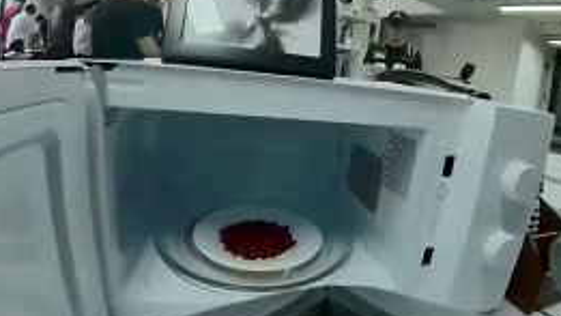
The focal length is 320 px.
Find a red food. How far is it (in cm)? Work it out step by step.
Location: (259, 241)
Edges: (220, 239), (295, 239)
Size in pixels = 295 - 220 = 75 px
True size ≈ 8.8 cm
Distance from the camera = focal length × true size / size in pixels = 320 × 8.8 / 75 = 37.5 cm
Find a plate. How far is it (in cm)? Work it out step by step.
Location: (207, 241)
Edges: (192, 239), (321, 239)
Size in pixels = 321 - 192 = 129 px
True size ≈ 15.1 cm
Distance from the camera = focal length × true size / size in pixels = 320 × 15.1 / 129 = 37.5 cm
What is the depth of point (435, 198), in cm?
31.0
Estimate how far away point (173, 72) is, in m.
0.218
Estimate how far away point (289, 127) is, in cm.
50.2
